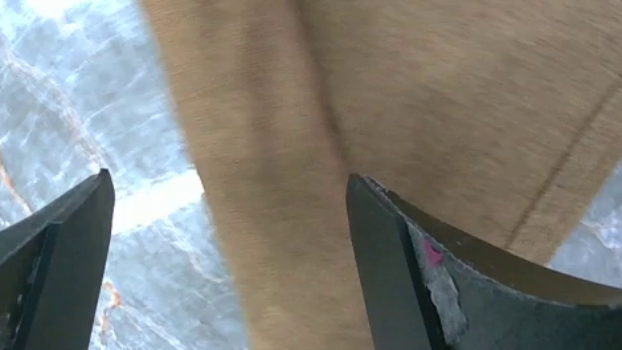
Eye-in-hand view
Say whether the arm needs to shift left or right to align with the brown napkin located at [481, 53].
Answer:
right
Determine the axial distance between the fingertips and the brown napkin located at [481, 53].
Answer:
6.0 centimetres
